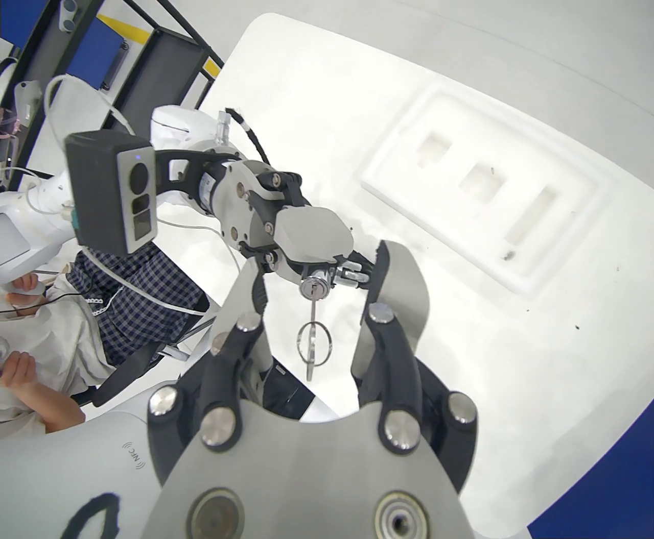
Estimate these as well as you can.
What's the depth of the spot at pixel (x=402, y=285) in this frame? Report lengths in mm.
Looks like 96 millimetres.
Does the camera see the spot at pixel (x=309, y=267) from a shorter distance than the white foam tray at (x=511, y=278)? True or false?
true
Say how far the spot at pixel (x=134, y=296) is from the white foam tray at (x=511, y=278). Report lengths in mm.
About 834 millimetres apart.
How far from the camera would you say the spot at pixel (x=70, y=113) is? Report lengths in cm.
About 171.0 centimetres.
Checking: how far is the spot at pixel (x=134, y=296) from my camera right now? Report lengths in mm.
Roughly 636 millimetres.
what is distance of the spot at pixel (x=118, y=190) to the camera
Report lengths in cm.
The camera is 13.2 centimetres from the spot at pixel (x=118, y=190).
